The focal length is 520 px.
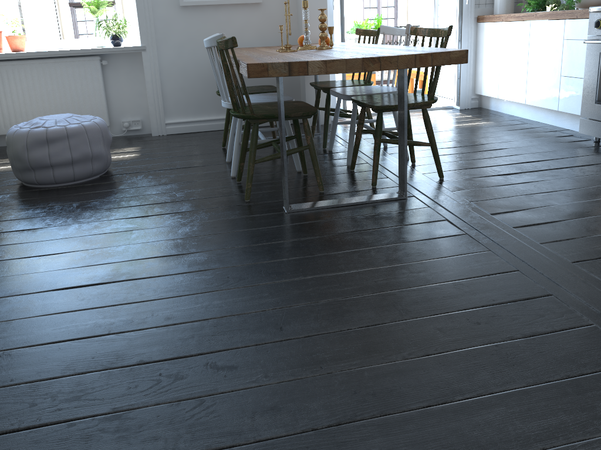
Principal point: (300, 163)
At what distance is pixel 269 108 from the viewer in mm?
2768

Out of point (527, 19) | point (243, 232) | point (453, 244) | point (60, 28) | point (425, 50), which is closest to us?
point (453, 244)

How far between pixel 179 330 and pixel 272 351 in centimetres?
31

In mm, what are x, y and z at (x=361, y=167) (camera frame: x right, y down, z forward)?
(377, 27, 3173)

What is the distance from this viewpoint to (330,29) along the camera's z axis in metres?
3.29

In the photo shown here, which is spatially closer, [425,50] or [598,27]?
[425,50]

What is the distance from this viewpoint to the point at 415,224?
7.37ft

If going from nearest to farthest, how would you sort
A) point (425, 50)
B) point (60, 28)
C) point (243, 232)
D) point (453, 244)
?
point (453, 244)
point (243, 232)
point (425, 50)
point (60, 28)

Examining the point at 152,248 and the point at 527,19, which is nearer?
the point at 152,248

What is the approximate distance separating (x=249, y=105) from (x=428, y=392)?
1678mm

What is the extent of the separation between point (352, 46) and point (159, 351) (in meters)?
2.47

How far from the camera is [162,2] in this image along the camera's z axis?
4276 mm

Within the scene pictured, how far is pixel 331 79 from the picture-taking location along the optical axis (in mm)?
4707

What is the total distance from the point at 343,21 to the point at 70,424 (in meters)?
3.93

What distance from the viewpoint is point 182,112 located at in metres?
4.52

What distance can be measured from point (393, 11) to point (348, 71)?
38.8 ft

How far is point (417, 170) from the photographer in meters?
3.05

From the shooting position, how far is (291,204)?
258cm

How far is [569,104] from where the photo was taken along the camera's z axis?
3812 mm

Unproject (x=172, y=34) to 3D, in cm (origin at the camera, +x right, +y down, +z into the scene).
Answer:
(-108, -108, 435)

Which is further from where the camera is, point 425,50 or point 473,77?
point 473,77

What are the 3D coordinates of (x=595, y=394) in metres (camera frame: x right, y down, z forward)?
(0.68, 0.53, 1.19)

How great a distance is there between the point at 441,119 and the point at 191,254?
312cm
